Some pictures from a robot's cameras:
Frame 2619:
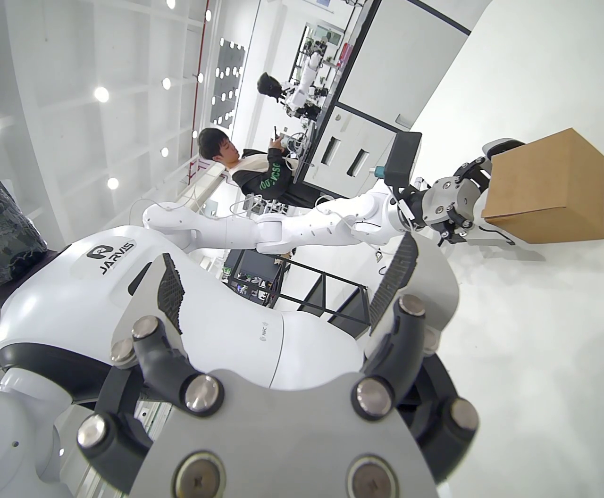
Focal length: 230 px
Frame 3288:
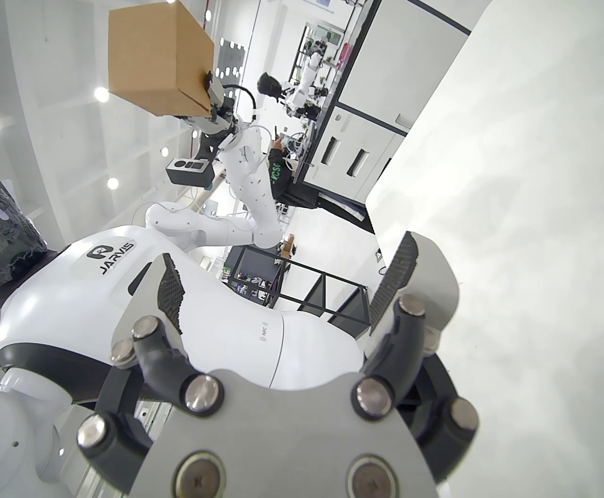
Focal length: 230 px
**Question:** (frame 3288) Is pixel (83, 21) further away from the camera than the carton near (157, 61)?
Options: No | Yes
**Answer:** Yes

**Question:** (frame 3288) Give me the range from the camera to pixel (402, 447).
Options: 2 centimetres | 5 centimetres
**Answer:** 5 centimetres

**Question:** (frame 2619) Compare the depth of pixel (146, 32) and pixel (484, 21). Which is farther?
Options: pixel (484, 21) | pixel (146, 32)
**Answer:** pixel (146, 32)

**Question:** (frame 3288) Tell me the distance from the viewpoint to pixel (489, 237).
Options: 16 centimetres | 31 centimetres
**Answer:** 31 centimetres

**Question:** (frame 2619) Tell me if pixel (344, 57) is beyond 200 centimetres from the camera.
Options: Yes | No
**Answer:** No

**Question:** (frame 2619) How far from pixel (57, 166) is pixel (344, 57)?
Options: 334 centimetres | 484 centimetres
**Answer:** 484 centimetres

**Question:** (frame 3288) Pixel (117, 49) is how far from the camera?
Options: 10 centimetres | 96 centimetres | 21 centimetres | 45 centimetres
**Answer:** 21 centimetres

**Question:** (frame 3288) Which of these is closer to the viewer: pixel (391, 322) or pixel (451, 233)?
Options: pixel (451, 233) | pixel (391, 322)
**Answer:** pixel (391, 322)

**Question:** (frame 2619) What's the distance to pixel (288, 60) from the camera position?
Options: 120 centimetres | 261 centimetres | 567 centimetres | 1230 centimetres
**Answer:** 567 centimetres

